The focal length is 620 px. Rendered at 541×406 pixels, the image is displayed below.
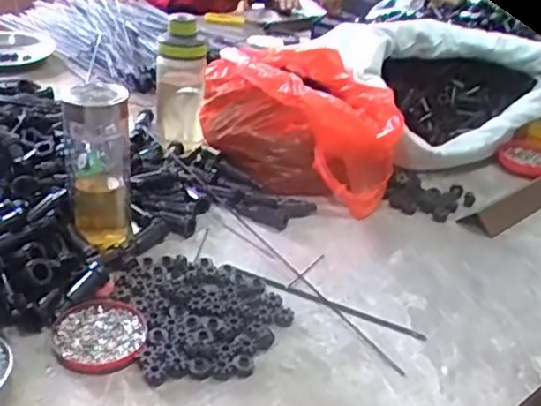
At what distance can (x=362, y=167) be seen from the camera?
2.628 ft

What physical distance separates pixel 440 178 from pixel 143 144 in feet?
1.364

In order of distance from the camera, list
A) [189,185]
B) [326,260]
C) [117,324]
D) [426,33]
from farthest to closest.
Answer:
[426,33] > [189,185] > [326,260] > [117,324]

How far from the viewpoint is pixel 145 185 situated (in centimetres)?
73.7

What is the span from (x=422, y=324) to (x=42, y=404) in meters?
0.356

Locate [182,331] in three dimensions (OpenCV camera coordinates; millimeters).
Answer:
(-79, 116, 552)

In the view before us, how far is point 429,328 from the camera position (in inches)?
23.84

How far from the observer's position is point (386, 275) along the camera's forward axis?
0.685 meters

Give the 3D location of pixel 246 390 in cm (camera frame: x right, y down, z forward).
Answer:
(-2.0, 15.7, 51.4)

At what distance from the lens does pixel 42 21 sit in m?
1.339

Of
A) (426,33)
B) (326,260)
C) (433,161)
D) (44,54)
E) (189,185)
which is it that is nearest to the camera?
(326,260)

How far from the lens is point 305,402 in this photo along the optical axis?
0.517 meters

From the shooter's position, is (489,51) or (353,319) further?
(489,51)

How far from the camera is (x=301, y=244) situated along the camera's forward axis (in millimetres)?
711

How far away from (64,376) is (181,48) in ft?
1.571

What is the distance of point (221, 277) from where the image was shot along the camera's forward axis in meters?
0.626

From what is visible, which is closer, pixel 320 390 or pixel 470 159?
pixel 320 390

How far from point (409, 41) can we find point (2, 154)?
0.634 metres

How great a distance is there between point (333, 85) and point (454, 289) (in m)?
0.367

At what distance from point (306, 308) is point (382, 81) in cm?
41.2

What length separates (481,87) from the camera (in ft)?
3.319

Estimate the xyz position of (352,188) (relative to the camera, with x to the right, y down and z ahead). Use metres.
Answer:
(0.107, -0.019, 0.804)
